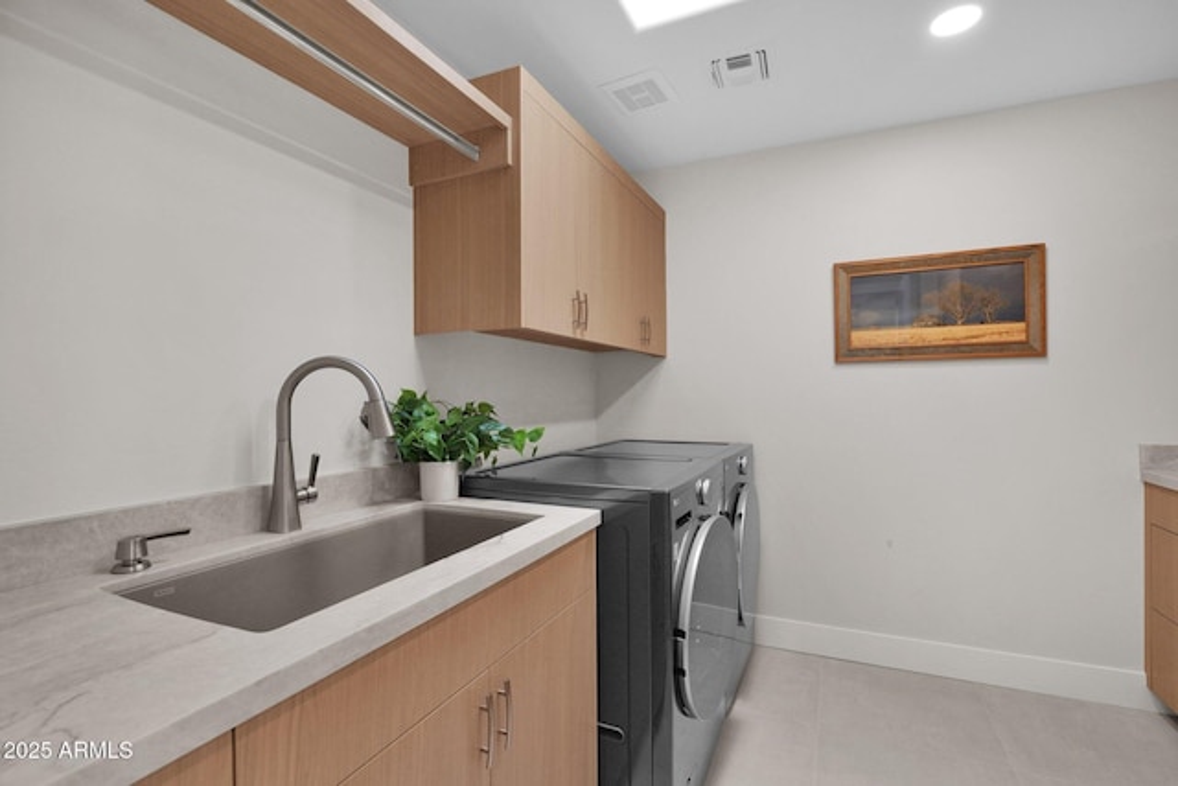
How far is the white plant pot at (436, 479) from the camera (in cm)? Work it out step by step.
Edges: (438, 461), (438, 503)
Actual span ≈ 12.4 cm
Span in pixels = 503 - 461 = 42 px
Focal length ≈ 550 px
Distance from the camera = focal length * actual span / span in pixels = 550 * 12.4 / 42 = 162.4 cm
